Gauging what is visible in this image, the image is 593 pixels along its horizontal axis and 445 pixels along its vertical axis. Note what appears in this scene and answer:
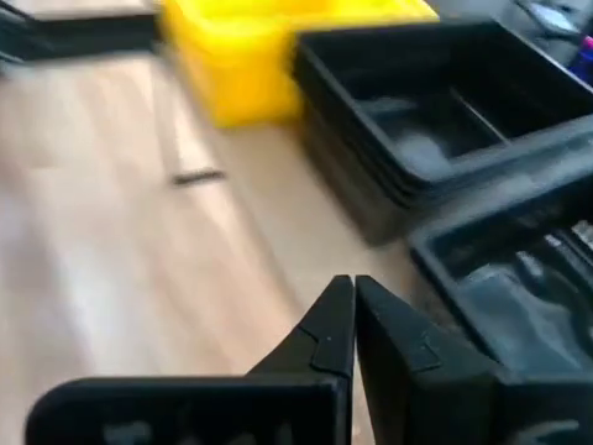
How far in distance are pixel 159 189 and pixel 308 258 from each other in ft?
0.83

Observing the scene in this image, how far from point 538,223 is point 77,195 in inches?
15.07

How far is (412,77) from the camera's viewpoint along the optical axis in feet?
0.86

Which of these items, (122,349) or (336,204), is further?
(122,349)

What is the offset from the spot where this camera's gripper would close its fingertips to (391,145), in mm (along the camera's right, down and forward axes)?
(21, -50, 51)

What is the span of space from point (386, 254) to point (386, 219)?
0.04m

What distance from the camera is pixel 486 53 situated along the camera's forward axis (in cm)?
26.3

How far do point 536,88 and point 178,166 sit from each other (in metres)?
0.34

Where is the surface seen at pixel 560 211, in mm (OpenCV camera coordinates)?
(143, -6, 208)

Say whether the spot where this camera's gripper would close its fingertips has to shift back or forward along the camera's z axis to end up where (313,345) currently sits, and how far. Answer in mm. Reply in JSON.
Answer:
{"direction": "back", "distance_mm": 42}

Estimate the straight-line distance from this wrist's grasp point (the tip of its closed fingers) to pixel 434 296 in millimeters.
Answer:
53

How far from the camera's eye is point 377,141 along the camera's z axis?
0.16 metres

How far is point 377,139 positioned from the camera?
6.34 inches

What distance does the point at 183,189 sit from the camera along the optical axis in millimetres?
416

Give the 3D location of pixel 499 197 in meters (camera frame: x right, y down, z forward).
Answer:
(0.090, -0.011, 0.173)

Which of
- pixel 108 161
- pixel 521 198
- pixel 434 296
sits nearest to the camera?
pixel 434 296

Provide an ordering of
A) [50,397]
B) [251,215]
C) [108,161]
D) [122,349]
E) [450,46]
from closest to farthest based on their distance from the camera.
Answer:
[50,397], [251,215], [450,46], [122,349], [108,161]

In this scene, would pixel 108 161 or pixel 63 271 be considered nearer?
pixel 63 271

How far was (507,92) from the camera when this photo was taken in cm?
25.6

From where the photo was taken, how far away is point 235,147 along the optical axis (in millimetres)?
250

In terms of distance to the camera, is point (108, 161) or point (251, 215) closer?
point (251, 215)

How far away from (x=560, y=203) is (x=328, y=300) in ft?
0.58

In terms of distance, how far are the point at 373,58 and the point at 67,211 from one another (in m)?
0.30

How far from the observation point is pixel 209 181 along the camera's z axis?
1.408ft

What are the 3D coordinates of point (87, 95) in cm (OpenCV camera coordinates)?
(-24.2, -14.7, 48.0)

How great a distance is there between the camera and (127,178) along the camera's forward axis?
41.4 cm

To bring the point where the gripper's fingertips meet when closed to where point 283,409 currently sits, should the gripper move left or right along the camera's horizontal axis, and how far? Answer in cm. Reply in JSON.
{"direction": "left", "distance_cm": 1.8}
